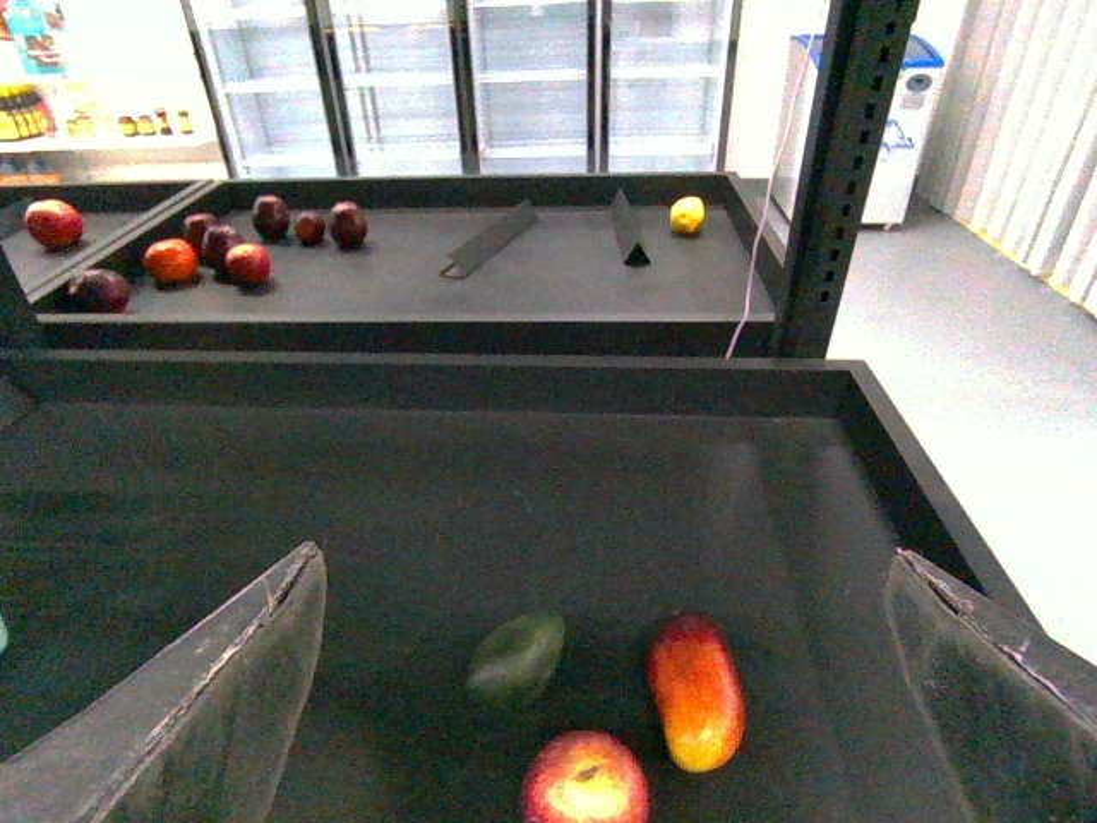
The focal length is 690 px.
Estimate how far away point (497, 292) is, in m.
1.187
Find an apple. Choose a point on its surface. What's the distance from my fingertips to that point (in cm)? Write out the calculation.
Where the fingertips would meet: pixel (602, 573), depth ~ 10.0 cm
Apple: pixel (585, 779), depth ~ 41.7 cm
Ahead = object depth - fingertip depth = 41.7 - 10.0 = 31.7 cm
Right of the fingertips ~ 1.5 cm
Down from the fingertips ~ 19.9 cm
Distance = sqrt(ahead**2 + right**2 + down**2) = sqrt(31.7**2 + 1.5**2 + 19.9**2) = 37.5 cm
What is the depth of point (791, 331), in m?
0.854
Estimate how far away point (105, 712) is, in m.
0.065
